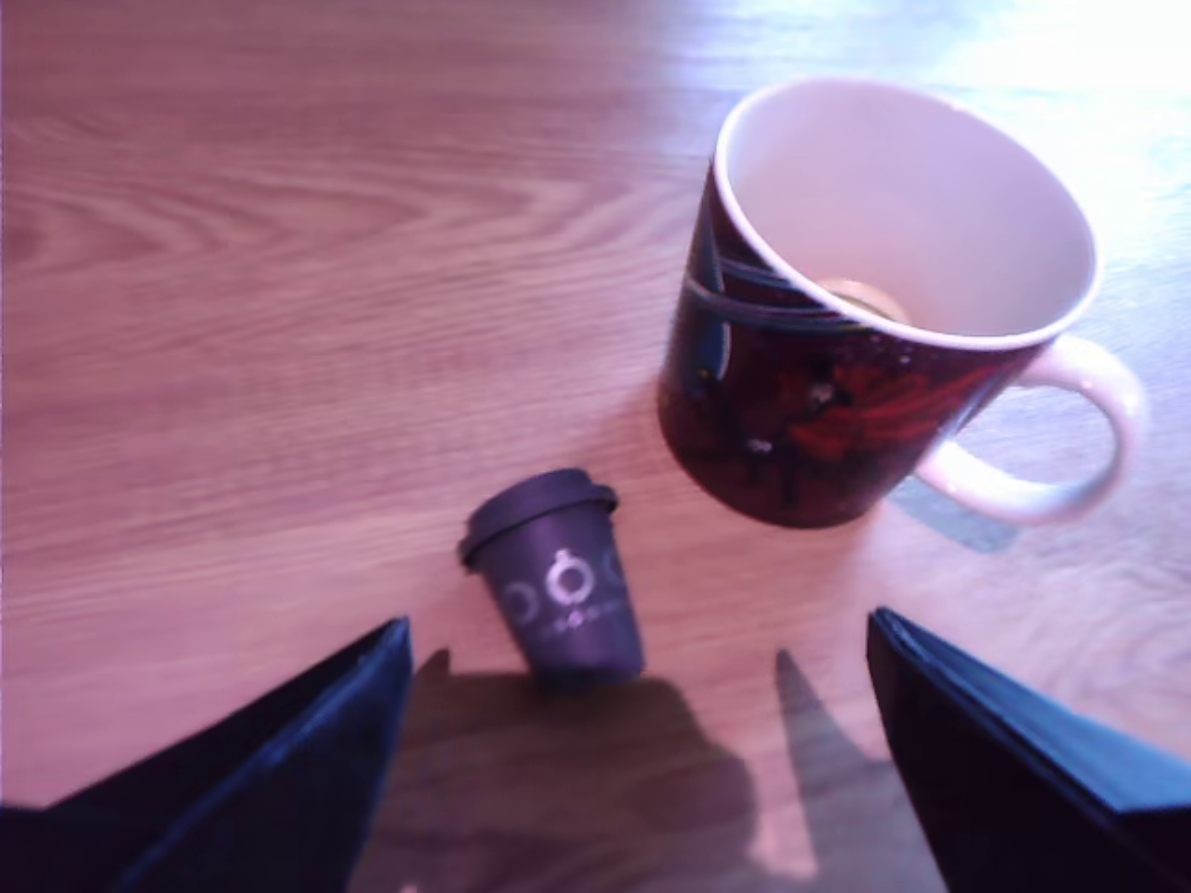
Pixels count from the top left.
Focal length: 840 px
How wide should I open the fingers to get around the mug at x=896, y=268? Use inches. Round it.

It measures about 3 in.

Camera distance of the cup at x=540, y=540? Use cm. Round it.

16 cm, roughly.

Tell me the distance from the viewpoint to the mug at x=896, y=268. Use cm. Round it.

I'd estimate 22 cm.

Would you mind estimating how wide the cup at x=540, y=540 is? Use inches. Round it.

I'd say 1 in.

